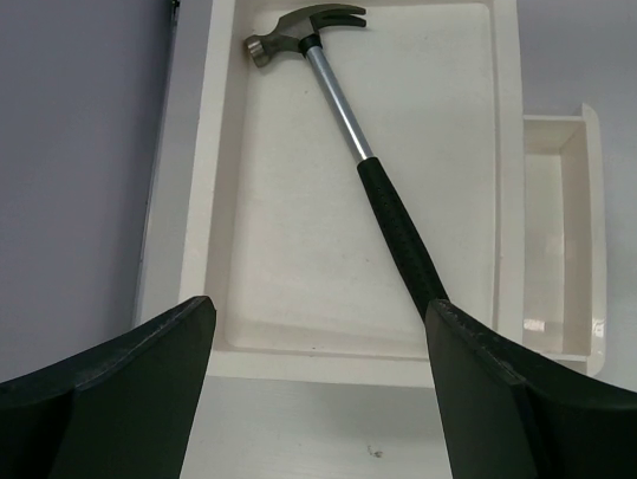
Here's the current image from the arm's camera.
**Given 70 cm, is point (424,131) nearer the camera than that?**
yes

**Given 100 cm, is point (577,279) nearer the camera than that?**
yes

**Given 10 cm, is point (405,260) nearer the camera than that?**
no

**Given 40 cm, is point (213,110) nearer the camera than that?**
yes

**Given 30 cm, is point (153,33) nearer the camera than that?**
no

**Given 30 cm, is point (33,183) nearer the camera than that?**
no

